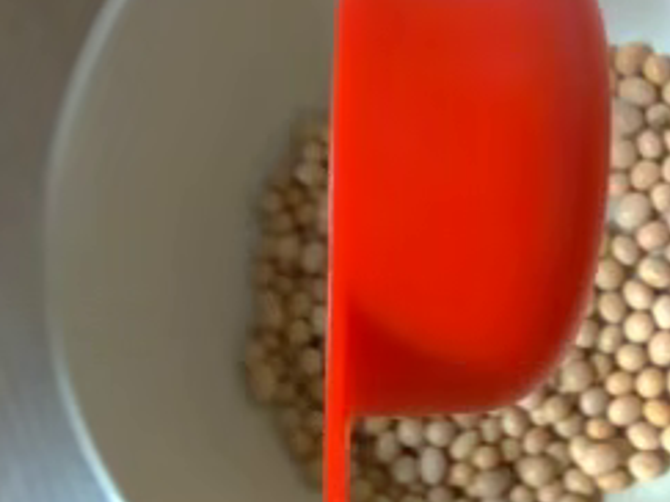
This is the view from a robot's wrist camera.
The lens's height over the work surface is 25.0 centimeters.
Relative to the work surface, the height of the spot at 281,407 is 5.5 centimeters.
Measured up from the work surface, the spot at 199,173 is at 8.0 centimeters.
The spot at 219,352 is 6.8 centimeters above the work surface.
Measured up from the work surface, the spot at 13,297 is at 0.0 centimeters.
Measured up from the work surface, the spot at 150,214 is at 8.8 centimeters.
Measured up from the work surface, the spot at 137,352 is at 9.0 centimeters.
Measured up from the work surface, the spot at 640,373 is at 4.3 centimeters.
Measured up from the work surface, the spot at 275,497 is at 6.3 centimeters.
